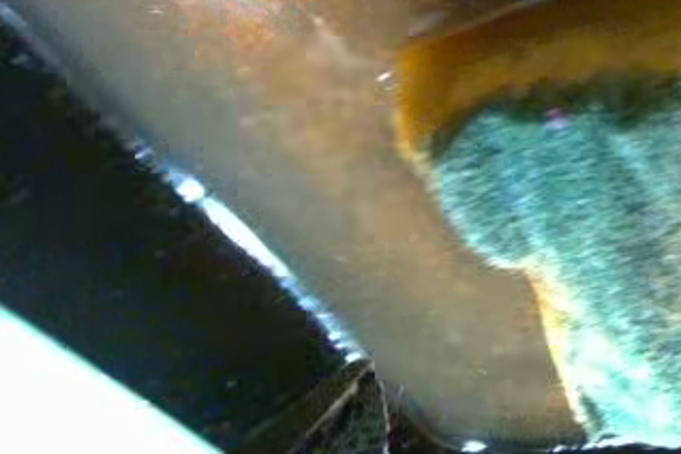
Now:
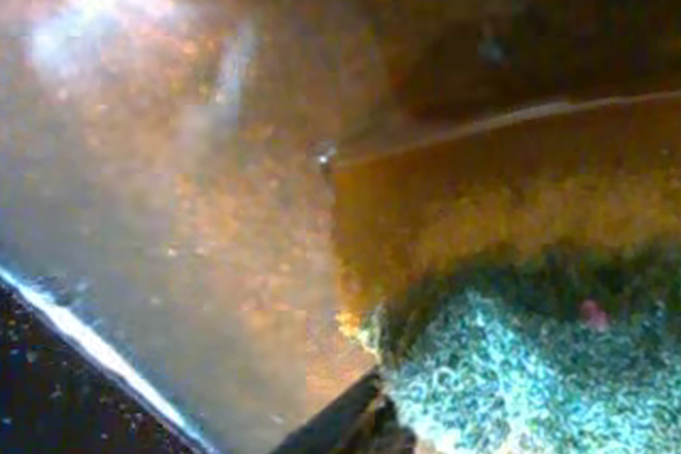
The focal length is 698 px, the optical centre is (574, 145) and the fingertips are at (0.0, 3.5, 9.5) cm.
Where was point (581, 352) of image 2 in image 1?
[552, 149]
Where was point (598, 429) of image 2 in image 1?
[573, 211]
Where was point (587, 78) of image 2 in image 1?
out of view
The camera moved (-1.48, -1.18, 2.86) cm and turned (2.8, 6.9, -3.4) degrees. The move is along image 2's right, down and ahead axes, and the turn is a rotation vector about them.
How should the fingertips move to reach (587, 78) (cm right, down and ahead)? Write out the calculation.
Match in image 1: out of view, so can't triangulate
Estimated depth: about 7.6 cm
Right of the camera = (x - centre x) * depth / focal length = (587 - 574) * 7.6 / 698 = 0.1 cm
Down from the camera = (y - centre y) * depth / focal length = (78 - 145) * 7.6 / 698 = -0.7 cm
Offset = (right, down, depth) - fingertips = (0.1, -0.7, 7.6) - (0.0, 3.5, 9.5) = (0.1, -4.2, -1.9) cm
Is that point where the fingertips would close? no
